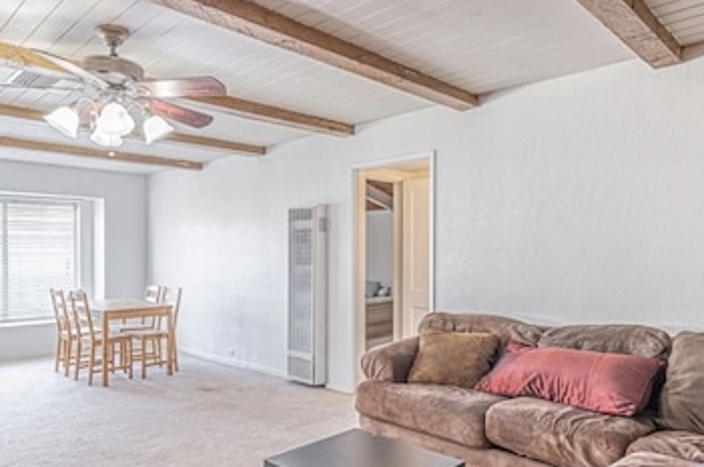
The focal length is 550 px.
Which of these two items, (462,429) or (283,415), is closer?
(462,429)

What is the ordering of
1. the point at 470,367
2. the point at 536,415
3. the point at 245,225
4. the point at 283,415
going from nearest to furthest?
the point at 536,415 → the point at 470,367 → the point at 283,415 → the point at 245,225

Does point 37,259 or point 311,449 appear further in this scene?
point 37,259

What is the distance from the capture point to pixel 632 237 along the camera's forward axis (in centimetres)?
339

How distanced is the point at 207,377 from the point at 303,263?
1.52 metres

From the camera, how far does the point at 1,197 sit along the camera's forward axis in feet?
19.9

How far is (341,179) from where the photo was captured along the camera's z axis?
5039 mm

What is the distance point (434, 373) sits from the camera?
3.40 meters

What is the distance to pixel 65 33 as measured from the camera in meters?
2.69

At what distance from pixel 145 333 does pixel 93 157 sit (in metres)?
1.95

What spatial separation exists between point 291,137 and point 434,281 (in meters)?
2.06

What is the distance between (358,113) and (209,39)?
180 centimetres

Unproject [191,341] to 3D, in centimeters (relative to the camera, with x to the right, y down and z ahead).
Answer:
(-201, 135, 662)

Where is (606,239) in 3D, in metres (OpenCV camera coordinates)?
(1.50, 0.05, 3.48)

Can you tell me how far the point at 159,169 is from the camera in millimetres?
6740

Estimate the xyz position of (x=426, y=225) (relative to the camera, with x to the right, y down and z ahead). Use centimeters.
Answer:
(69, -7, 549)

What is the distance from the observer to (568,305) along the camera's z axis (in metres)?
3.61

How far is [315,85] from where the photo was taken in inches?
145

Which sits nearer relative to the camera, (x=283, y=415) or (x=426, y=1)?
(x=426, y=1)

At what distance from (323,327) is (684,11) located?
3525 millimetres

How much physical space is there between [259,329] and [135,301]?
1413 millimetres

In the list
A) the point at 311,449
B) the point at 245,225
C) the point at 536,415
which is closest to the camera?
the point at 311,449

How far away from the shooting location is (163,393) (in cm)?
469
